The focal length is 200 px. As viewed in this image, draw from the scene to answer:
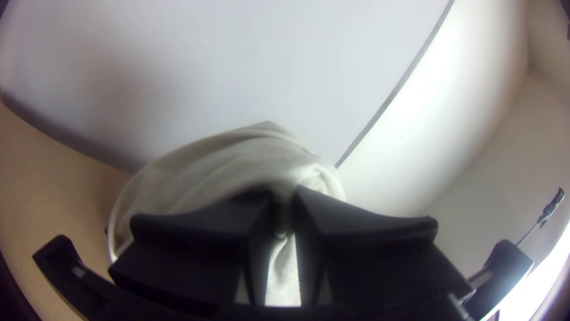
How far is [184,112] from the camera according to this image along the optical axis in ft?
1.419

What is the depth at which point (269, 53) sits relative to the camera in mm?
384

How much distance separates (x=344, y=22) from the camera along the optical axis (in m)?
0.361

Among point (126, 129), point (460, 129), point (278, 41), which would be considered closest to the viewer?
point (278, 41)

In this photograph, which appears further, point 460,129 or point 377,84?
point 460,129

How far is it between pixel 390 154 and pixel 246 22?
1.976ft

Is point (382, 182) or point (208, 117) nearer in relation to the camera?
point (208, 117)

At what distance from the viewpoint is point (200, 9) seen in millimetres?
303

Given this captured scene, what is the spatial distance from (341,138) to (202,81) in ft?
1.270

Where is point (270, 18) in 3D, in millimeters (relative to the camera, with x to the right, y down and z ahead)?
(-29, -222, 340)

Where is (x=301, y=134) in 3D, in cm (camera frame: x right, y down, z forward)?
(4.2, -0.6, 52.5)

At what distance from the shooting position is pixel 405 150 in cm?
64.6

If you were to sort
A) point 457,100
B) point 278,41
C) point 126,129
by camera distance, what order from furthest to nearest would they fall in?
point 457,100 > point 126,129 > point 278,41

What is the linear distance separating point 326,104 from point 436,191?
103.0 cm

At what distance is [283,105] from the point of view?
46.5 centimetres

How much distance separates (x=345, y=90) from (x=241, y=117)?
252mm

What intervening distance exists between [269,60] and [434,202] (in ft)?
4.533

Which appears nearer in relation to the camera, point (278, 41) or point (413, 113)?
point (278, 41)

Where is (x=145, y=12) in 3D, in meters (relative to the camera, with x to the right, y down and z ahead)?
(-0.275, -0.244, 0.273)

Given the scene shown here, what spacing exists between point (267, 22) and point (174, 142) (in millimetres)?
373

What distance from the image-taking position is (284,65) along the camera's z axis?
0.405 metres

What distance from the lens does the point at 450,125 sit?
614 mm

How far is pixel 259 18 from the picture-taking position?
1.101 ft
